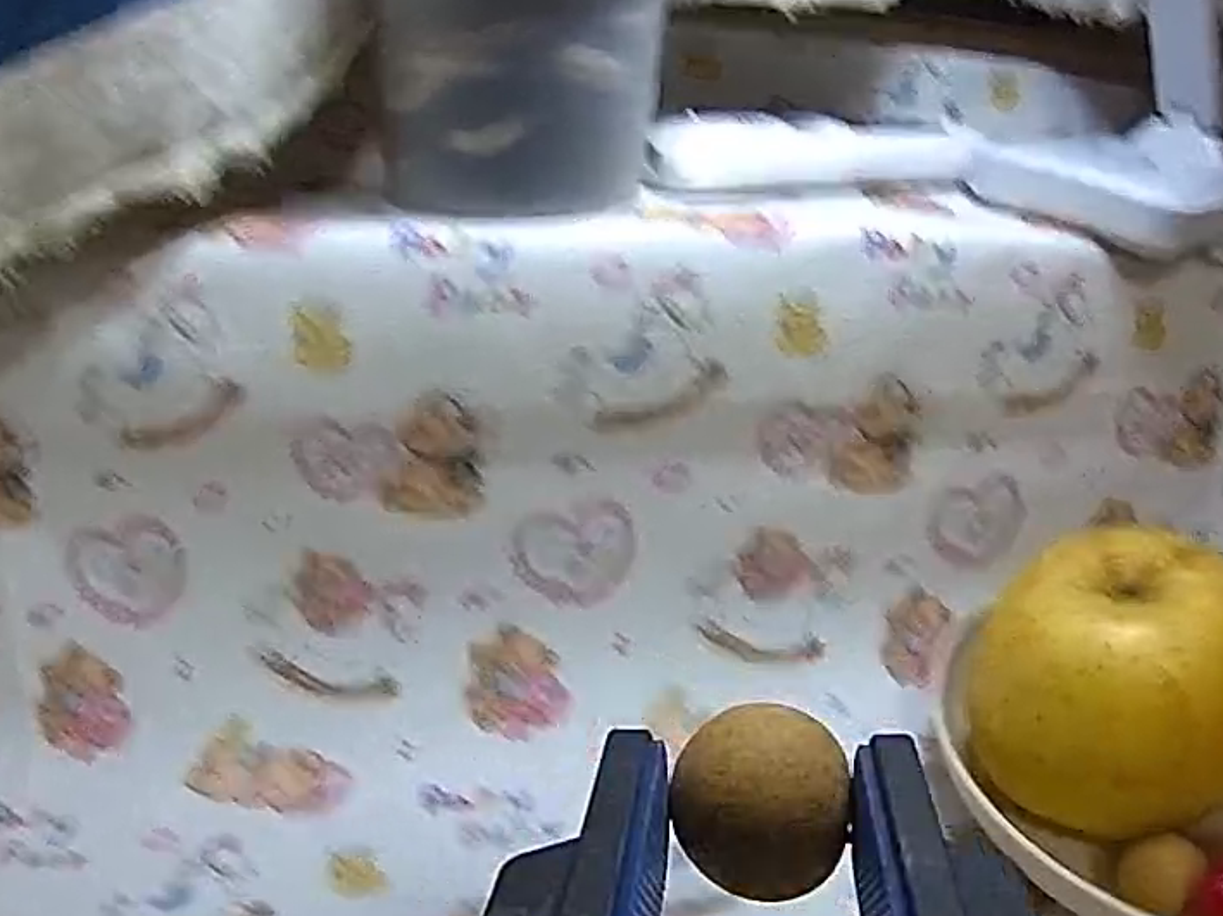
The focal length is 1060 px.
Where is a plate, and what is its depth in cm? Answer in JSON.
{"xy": [1054, 859], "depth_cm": 22.8}
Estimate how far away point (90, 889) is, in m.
0.22
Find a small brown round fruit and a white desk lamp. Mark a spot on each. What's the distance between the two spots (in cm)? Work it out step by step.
Small brown round fruit: at (756, 797), depth ≈ 11.8 cm
White desk lamp: at (1160, 190), depth ≈ 32.4 cm
Difference across the image ≈ 19.2 cm
Depth difference = 32.4 - 11.8 = 20.6 cm
Total distance = √(difference across the image² + depth difference²) = √(19.2² + 20.6²) = 28.2 cm
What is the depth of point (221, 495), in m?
0.26
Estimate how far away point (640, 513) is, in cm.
30.6
